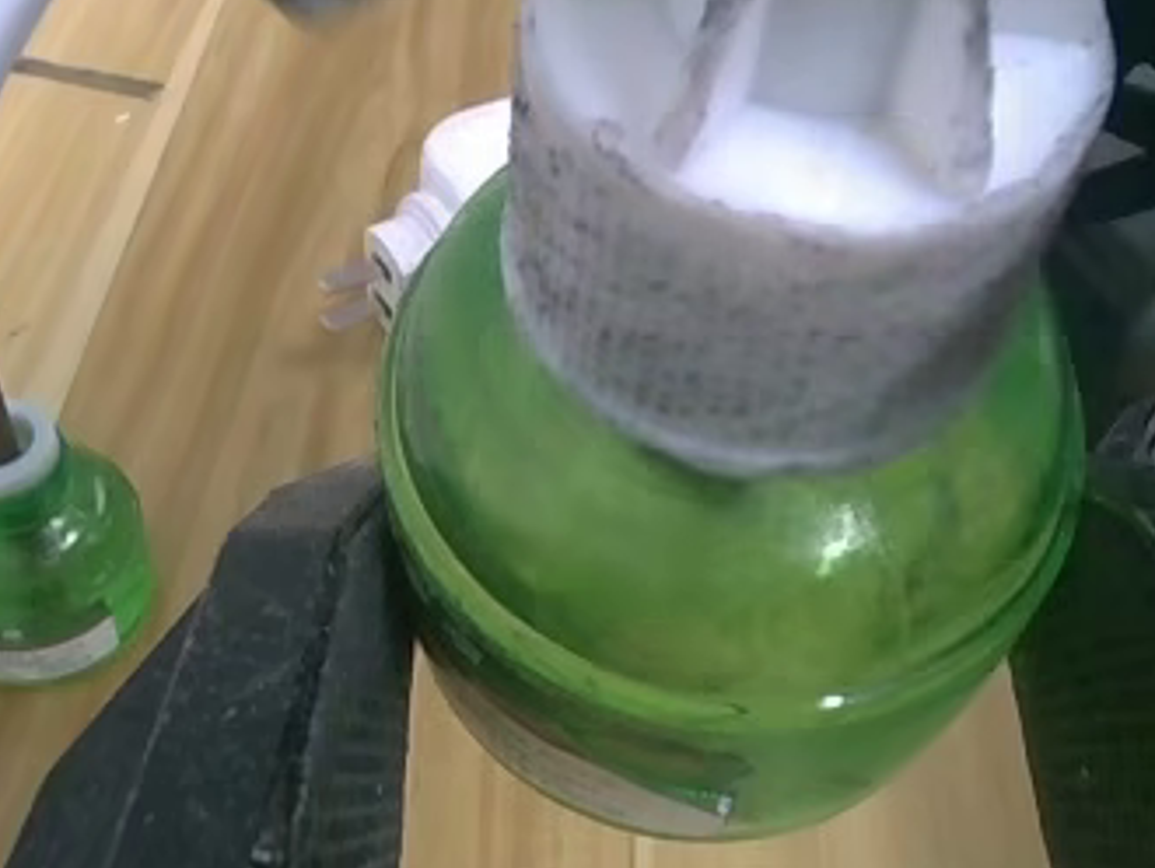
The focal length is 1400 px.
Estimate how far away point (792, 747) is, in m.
0.072
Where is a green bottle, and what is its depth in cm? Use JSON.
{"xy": [687, 652], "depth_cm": 6.7}
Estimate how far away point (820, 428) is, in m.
0.061
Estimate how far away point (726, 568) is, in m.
0.065
